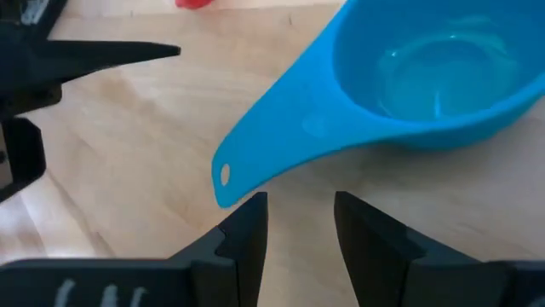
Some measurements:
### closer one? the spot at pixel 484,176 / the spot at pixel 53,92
Comparing the spot at pixel 484,176 with the spot at pixel 53,92, the nearer to the camera is the spot at pixel 484,176.

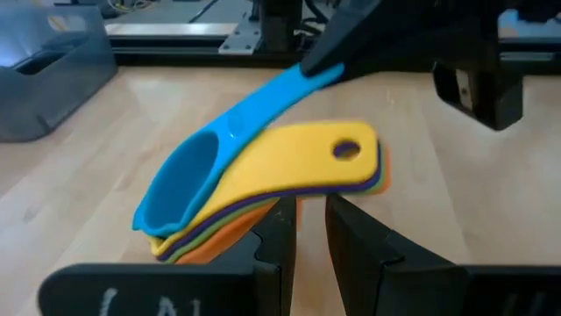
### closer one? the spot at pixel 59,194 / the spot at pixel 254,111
Comparing the spot at pixel 59,194 with the spot at pixel 254,111, the nearer to the camera is the spot at pixel 254,111.

